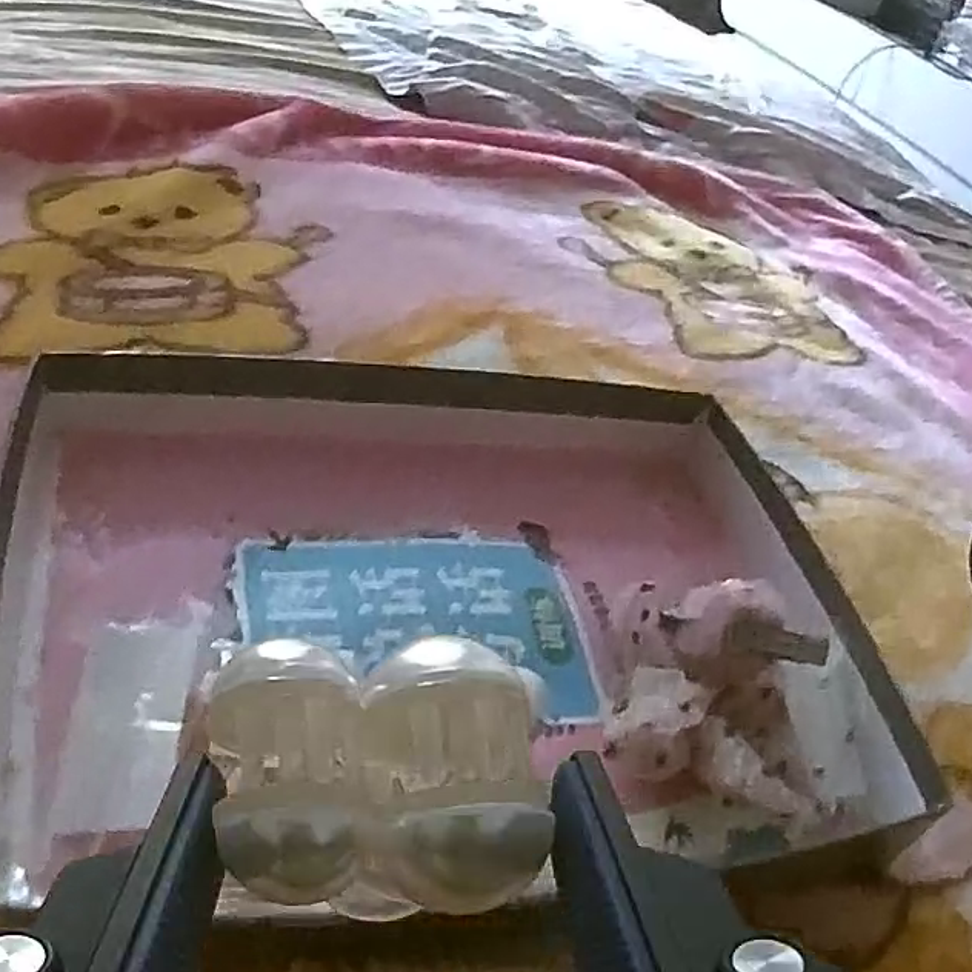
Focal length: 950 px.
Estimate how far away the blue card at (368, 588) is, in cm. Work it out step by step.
Actual size ≈ 12.9 cm
Endpoints: (239, 554), (584, 645)
Apparent size = √((584 − 239)² + (645 − 554)²) = 357 px
Distance from the camera = focal length × actual size ÷ apparent size = 950 × 12.9 ÷ 357 = 34.3 cm
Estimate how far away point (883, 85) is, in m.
1.656
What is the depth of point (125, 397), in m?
0.363
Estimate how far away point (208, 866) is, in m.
0.104
